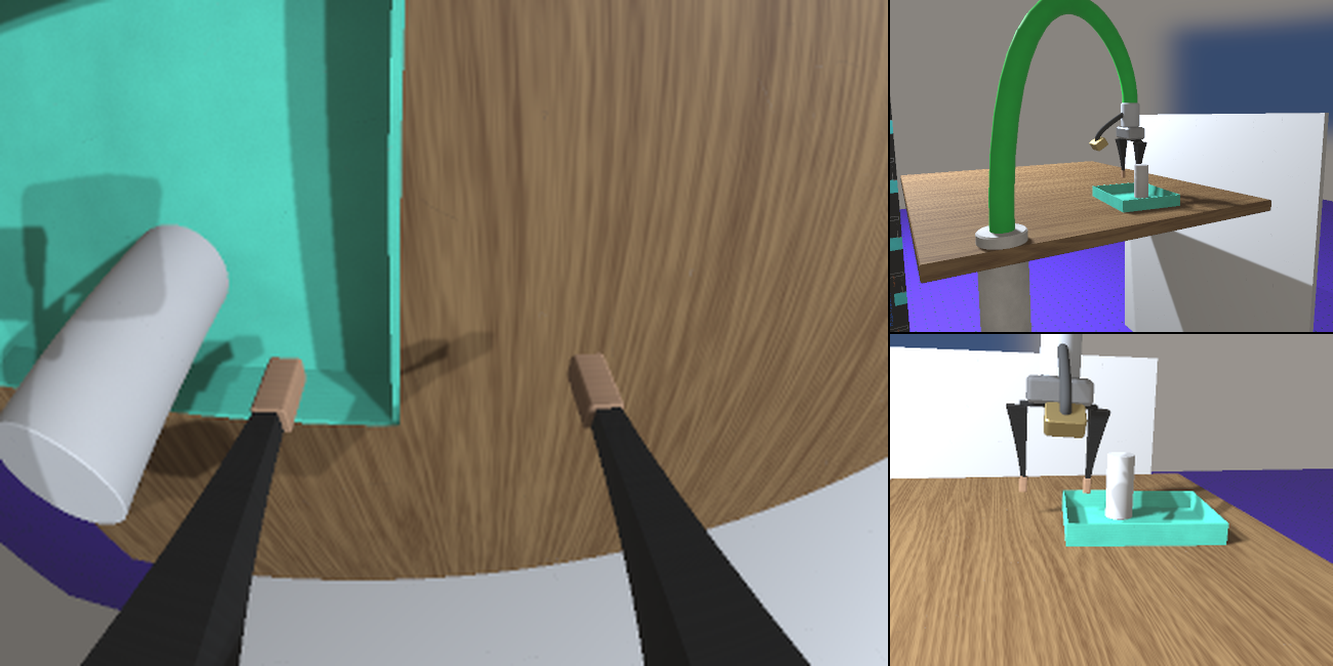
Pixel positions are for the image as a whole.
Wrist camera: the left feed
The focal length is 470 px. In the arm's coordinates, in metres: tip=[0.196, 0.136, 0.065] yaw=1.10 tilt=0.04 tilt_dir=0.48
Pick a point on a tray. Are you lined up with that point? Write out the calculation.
Tray: pixel (174, 129)
Spot straight below the gripper: (432, 300)
Error right in the image ≈ -0.077 m
Error up in the image ≈ 0.067 m
Image right, in the arm's axes = (cos(yaw), sin(yaw)) = (cos(1.10), sin(1.10)) = (0.454, 0.891)
Image up, in the arm's axes = (-sin(yaw), cos(yaw)) = (-0.891, 0.454)
Move = error right × image right + error up × image up = -0.077 × (0.454, 0.891) + 0.067 × (-0.891, 0.454) = (-0.095, -0.038) m
New position = tip + move = (0.196, 0.136) + (-0.095, -0.038) = (0.101, 0.098) m
Length of the move = √((-0.095)² + (-0.038)²) = 0.102 m
Lined up (within 0.02 m)? 0.102 ≥ 0.02, so no
